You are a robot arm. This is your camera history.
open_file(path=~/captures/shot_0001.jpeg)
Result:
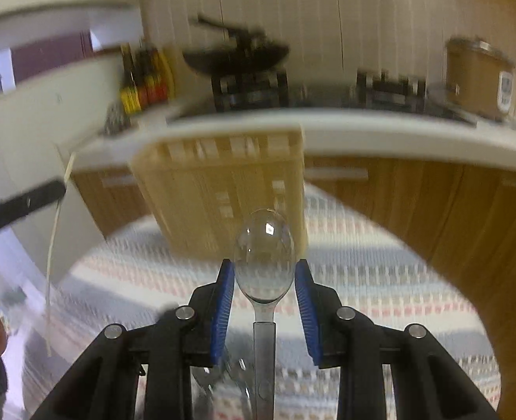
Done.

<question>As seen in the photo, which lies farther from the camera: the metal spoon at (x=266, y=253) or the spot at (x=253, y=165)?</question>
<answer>The spot at (x=253, y=165)</answer>
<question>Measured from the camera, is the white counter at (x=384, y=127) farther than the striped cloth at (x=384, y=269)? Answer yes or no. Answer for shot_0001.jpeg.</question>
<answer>Yes</answer>
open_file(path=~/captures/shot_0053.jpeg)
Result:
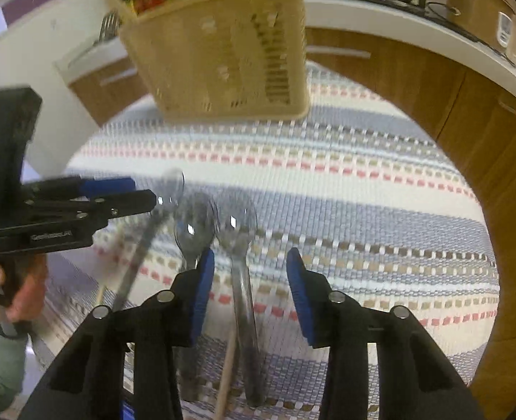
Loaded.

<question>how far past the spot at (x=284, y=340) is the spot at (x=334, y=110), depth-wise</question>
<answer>About 0.093 m</answer>
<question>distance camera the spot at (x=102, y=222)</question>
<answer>About 0.127 m</answer>
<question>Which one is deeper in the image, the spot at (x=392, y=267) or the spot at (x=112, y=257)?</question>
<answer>The spot at (x=112, y=257)</answer>
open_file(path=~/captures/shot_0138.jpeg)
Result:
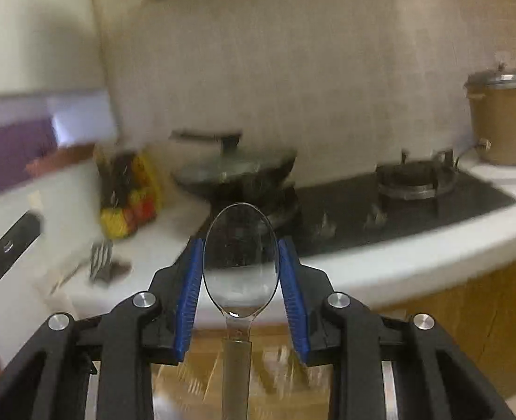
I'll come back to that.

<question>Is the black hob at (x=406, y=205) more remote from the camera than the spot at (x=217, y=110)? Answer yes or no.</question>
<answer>No</answer>
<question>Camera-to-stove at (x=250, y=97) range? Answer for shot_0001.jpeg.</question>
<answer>About 0.590 m</answer>
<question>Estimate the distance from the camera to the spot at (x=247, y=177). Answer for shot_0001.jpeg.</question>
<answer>About 0.217 m</answer>
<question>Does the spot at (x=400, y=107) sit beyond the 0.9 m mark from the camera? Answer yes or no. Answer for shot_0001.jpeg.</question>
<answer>No</answer>
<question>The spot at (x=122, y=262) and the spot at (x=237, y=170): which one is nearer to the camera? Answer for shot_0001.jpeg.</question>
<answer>The spot at (x=237, y=170)</answer>
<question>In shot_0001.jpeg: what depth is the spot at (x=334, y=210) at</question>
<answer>About 0.352 m</answer>
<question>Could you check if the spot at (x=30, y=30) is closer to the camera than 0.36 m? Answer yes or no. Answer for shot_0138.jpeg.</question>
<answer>No</answer>
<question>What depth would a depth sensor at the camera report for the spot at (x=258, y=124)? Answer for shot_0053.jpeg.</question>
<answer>About 0.233 m</answer>
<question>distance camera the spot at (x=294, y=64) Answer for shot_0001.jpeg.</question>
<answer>About 0.806 m</answer>
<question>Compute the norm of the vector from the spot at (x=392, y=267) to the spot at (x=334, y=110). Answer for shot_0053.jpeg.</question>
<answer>About 0.179 m</answer>
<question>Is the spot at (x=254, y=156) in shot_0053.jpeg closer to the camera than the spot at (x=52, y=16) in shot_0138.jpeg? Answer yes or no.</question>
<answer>Yes</answer>
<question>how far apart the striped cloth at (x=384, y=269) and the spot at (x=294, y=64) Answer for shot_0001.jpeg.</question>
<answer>About 0.837 m</answer>
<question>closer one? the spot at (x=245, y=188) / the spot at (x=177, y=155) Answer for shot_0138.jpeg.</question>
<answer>The spot at (x=245, y=188)</answer>
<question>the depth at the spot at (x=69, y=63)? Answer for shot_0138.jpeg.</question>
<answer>About 0.706 m</answer>
